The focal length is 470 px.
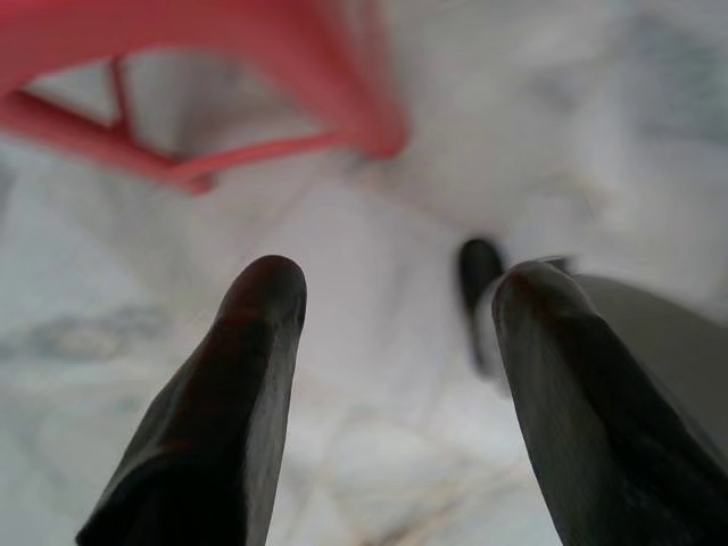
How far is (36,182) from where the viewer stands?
82.5cm

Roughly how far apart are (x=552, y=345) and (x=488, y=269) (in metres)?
0.581

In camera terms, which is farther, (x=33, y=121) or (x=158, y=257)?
(x=158, y=257)

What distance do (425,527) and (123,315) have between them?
62.2 centimetres

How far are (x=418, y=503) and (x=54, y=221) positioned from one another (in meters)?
0.795

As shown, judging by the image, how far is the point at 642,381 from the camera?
0.206 ft

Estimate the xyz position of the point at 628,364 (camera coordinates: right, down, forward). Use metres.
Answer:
(0.037, 0.013, 0.065)

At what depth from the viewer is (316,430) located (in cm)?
73.6

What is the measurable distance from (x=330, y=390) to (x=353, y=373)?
0.158ft

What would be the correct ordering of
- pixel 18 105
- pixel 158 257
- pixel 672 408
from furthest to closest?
pixel 158 257 → pixel 18 105 → pixel 672 408

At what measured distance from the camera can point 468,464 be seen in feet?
2.266

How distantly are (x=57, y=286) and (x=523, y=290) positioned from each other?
955mm

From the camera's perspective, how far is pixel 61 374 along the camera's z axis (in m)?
0.855

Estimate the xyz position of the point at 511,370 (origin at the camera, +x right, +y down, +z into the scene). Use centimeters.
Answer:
(3.0, 2.0, 9.5)

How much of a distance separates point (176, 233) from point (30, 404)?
1.514ft

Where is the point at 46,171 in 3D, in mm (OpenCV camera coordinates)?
(-574, -187, 819)

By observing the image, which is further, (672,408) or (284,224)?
(284,224)

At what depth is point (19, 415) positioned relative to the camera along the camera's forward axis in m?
0.888

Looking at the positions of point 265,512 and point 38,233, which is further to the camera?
point 38,233

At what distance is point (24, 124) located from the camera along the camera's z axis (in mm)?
341

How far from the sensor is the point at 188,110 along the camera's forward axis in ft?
2.554

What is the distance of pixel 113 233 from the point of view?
80.6 centimetres

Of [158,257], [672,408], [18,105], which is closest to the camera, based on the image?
[672,408]
